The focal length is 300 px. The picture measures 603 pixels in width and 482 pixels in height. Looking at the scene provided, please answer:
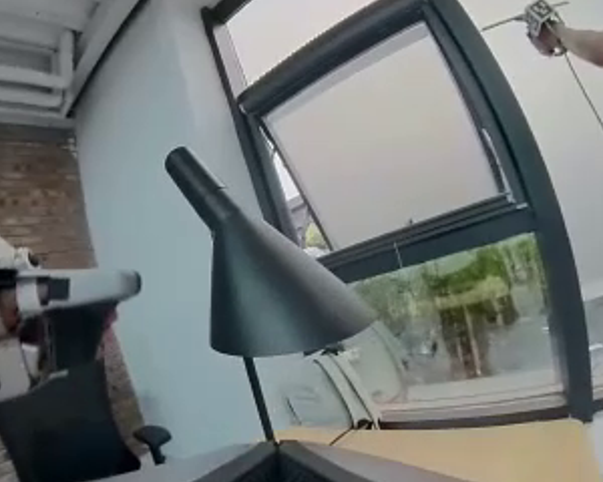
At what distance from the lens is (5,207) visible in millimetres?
1273

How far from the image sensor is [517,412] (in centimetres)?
82.1

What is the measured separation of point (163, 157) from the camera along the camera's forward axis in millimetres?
1233

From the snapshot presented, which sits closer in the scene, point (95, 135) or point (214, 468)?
point (214, 468)

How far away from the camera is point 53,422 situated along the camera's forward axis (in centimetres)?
79.4

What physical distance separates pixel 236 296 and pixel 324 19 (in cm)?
142.3

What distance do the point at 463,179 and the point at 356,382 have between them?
851 millimetres

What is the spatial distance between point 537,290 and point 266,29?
5.160ft

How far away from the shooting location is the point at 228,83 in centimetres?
133.1

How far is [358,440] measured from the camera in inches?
19.04

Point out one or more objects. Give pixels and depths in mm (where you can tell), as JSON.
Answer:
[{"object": "cone-shaped shade", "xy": [258, 286], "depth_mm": 233}, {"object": "thin upright stem", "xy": [256, 388]}]

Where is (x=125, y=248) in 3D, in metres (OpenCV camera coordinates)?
(-0.908, 0.014, 1.431)

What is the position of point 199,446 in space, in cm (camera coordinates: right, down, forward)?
(-48.9, 99.5, 121.0)

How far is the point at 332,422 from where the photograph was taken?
0.855 metres

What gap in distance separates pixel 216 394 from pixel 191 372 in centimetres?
16.4

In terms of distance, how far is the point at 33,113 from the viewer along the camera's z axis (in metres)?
1.414

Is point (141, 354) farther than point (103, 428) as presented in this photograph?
Yes

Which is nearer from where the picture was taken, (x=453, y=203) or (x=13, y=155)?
(x=453, y=203)
